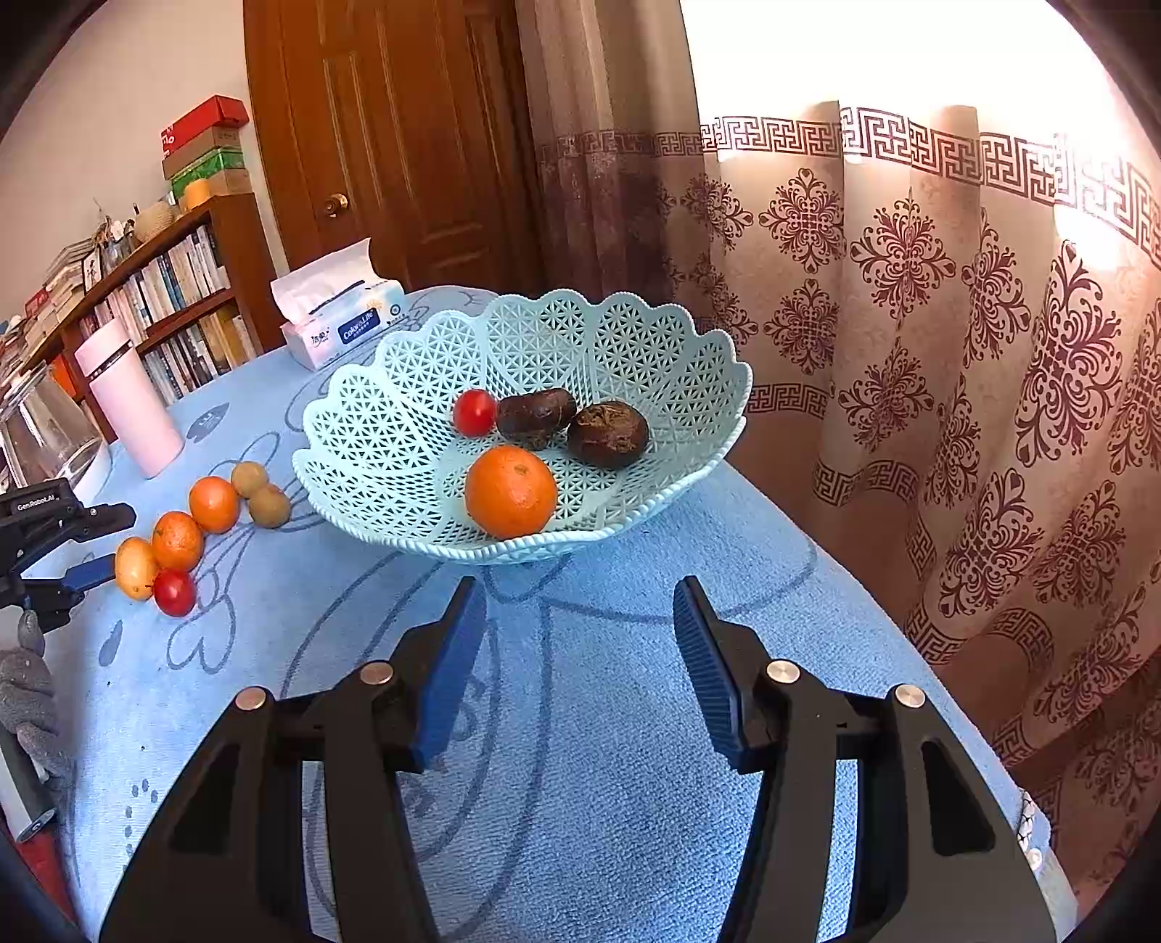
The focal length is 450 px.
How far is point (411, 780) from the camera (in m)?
0.11
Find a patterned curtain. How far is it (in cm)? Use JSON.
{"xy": [943, 362], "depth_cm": 34.9}
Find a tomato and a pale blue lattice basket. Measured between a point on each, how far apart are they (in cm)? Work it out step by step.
Tomato: at (474, 411), depth: about 24.1 cm
Pale blue lattice basket: at (407, 405), depth: about 25.2 cm
Offset across the image: about 4.5 cm
Depth offset = 25.2 - 24.1 = 1.1 cm
Total distance = sqrt(offset across the image^2 + depth offset^2) = sqrt(4.5^2 + 1.1^2) = 4.6 cm
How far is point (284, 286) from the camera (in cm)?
35.7
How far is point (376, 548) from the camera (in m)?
0.20
